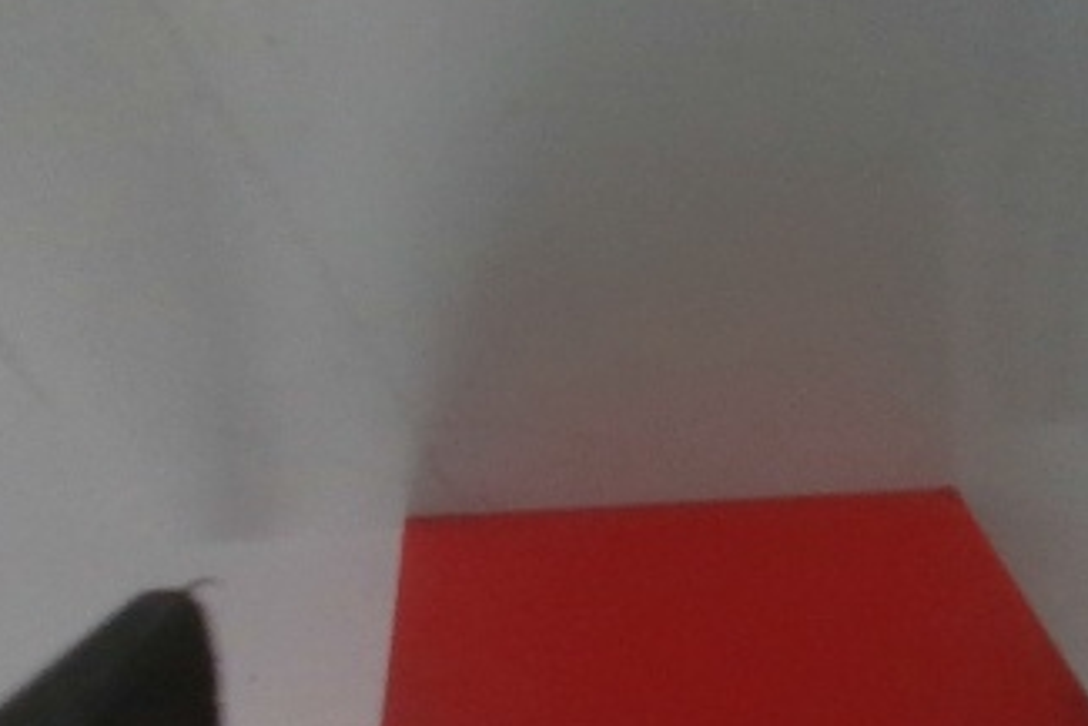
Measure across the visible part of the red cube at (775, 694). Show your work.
Actual span ≈ 5.3 cm
Edge pixels: (386, 694), (1082, 694)
Apparent span = 1082 - 386 = 696 px
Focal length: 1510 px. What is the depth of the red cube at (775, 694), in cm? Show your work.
Distance = focal length * actual span / apparent span = 1510 * 5.3 / 696 = 11.5 cm
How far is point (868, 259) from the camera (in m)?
0.14
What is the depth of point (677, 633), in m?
0.12
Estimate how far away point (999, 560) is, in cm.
13.3
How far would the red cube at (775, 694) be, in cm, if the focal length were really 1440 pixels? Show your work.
Distance = focal length * actual span / apparent span = 1440 * 5.3 / 696 = 11.0 cm
